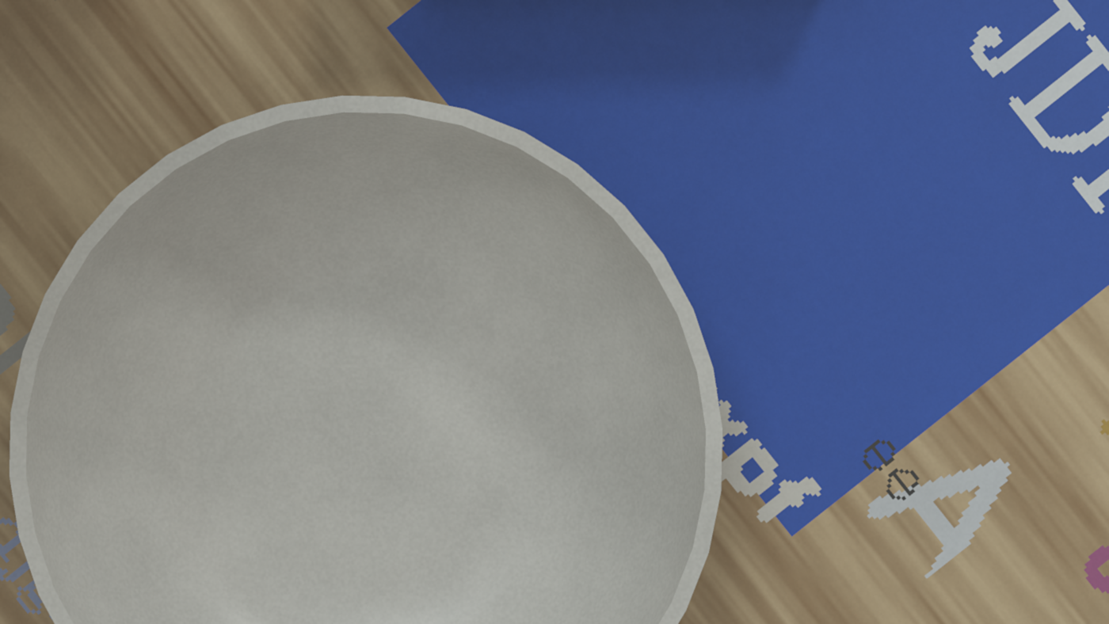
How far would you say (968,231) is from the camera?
2.814 feet

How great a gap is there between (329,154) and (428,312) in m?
0.038

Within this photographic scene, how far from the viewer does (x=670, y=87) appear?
0.857 meters

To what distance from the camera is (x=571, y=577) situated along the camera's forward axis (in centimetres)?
84.9

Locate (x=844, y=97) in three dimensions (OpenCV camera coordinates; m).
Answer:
(0.055, -0.040, 0.857)

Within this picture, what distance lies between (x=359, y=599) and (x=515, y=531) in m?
0.032

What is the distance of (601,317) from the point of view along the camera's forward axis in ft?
2.771

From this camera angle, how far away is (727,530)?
0.859 m

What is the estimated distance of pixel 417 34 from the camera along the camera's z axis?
0.857m

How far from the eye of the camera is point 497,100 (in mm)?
857

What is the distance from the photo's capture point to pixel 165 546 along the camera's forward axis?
851 millimetres

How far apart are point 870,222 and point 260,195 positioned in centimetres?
11.5

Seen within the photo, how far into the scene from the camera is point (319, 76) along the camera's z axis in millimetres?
857

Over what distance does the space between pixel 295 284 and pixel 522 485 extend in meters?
0.057

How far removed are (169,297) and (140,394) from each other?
19mm

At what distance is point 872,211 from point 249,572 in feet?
0.444

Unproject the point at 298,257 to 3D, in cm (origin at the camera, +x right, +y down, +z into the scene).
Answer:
(-4.8, -1.0, 85.2)

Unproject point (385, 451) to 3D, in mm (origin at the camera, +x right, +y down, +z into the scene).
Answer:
(-32, 26, 855)
